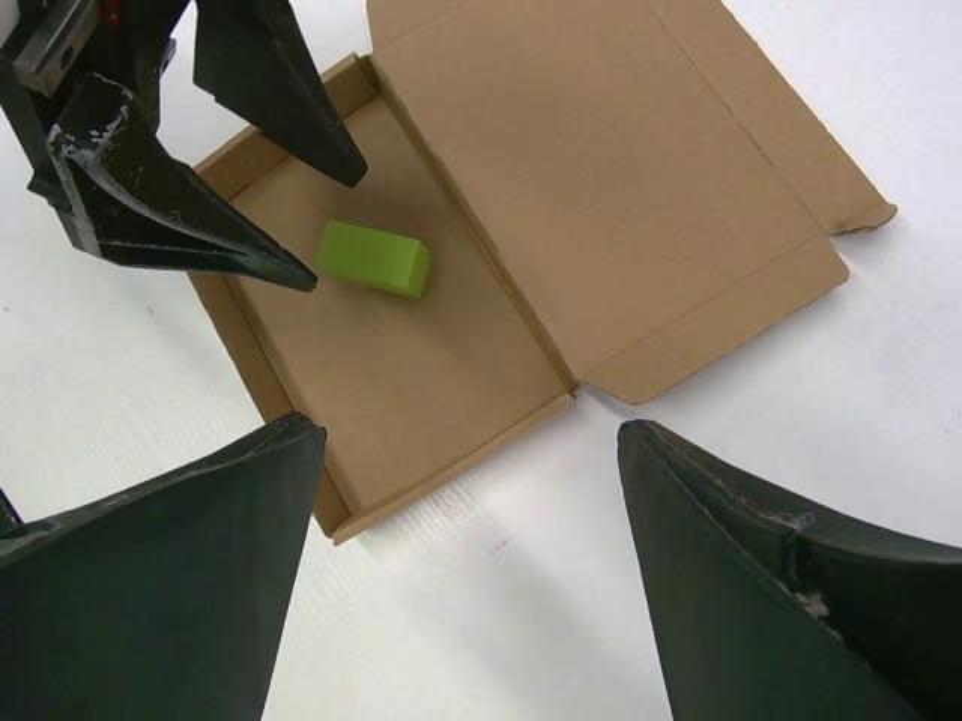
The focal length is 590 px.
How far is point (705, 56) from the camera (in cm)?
28.6
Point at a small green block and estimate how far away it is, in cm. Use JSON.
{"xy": [385, 262], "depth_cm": 28.3}
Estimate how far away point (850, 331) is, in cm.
26.4
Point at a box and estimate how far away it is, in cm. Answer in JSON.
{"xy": [623, 194], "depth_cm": 27.0}
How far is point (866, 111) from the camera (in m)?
0.270
